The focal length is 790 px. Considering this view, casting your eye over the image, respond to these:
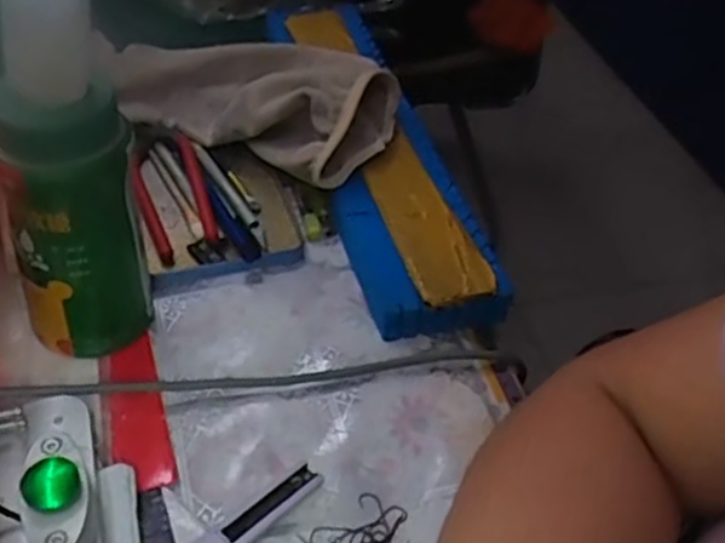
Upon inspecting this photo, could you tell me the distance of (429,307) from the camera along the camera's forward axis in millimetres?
436

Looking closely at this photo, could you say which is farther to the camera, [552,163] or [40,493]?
[552,163]

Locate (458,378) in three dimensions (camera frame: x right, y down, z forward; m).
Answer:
(0.053, 0.059, 0.435)

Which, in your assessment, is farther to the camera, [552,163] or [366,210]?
[552,163]

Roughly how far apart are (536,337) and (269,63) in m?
0.82

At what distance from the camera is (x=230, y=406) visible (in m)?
0.41

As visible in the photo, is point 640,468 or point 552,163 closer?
point 640,468

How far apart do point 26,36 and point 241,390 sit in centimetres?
20.2

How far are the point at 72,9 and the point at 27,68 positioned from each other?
0.03 meters

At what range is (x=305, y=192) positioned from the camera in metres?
0.51

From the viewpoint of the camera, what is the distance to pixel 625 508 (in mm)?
292

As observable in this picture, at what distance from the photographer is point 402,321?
44.0cm

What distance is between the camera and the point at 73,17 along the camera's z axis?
12.73 inches

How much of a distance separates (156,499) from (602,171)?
41.54 inches

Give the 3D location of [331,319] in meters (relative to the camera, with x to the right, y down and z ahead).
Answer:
(-0.018, 0.028, 0.456)

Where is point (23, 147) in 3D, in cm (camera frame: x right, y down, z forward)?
(-14.8, -5.4, 33.8)

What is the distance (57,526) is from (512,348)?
0.97 m

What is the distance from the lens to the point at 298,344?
1.457 ft

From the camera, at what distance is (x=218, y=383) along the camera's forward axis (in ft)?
1.36

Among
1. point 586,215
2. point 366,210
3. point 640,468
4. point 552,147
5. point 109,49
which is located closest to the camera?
point 640,468

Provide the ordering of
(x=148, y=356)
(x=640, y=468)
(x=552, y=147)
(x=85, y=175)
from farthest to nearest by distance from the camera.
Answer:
(x=552, y=147), (x=148, y=356), (x=85, y=175), (x=640, y=468)

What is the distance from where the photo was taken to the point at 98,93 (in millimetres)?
351

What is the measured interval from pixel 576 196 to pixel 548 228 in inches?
2.83
